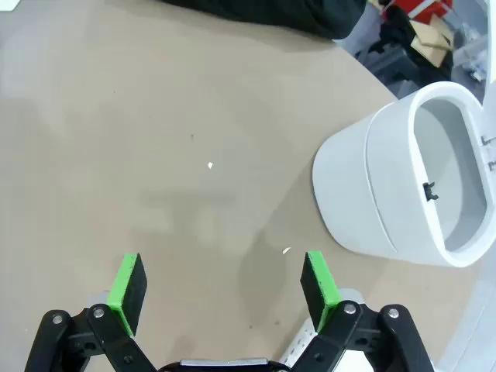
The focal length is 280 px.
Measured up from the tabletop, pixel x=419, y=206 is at 13.1 cm.
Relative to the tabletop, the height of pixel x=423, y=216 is 13.2 cm.
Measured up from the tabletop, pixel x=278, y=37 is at 0.0 cm.
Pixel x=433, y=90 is 13.4 cm above the tabletop.
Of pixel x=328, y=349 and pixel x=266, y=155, pixel x=328, y=349 is higher.
